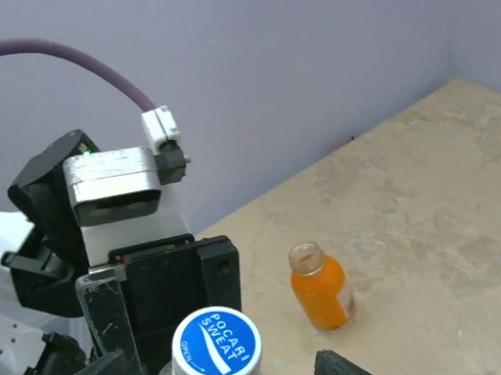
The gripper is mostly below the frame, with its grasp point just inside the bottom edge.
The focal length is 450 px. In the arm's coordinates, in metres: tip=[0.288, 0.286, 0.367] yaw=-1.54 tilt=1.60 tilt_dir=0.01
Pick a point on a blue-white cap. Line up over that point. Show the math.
Blue-white cap: at (215, 341)
Going straight down, the gripper lands at: (220, 359)
Gap right in the image ≈ 0.002 m
Gap up in the image ≈ 0.002 m
Image right, in the arm's axes = (cos(yaw), sin(yaw)) = (cos(-1.54), sin(-1.54)) = (0.031, -1.000)
Image up, in the arm's axes = (-sin(yaw), cos(yaw)) = (1.000, 0.031)
Move = gap right × image right + gap up × image up = 0.002 × (0.031, -1.000) + 0.002 × (1.000, 0.031) = (0.002, -0.002) m
Goal = tip + move = (0.288, 0.286) + (0.002, -0.002) = (0.290, 0.284) m
Length of the move = √(0.002² + (-0.002)²) = 0.003 m
Already lined up (within 0.02 m)? 0.003 < 0.02, so yes
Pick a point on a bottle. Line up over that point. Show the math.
Bottle: at (320, 286)
Going straight down, the gripper lands at: (220, 359)
Gap right in the image ≈ 0.003 m
Gap up in the image ≈ 0.269 m
Image right, in the arm's axes = (cos(yaw), sin(yaw)) = (cos(-1.54), sin(-1.54)) = (0.031, -1.000)
Image up, in the arm's axes = (-sin(yaw), cos(yaw)) = (1.000, 0.031)
Move = gap right × image right + gap up × image up = 0.003 × (0.031, -1.000) + 0.269 × (1.000, 0.031) = (0.269, 0.005) m
Goal = tip + move = (0.288, 0.286) + (0.269, 0.005) = (0.557, 0.291) m
Length of the move = √(0.269² + 0.005²) = 0.269 m
Already lined up (within 0.02 m)? 0.269 ≥ 0.02, so no
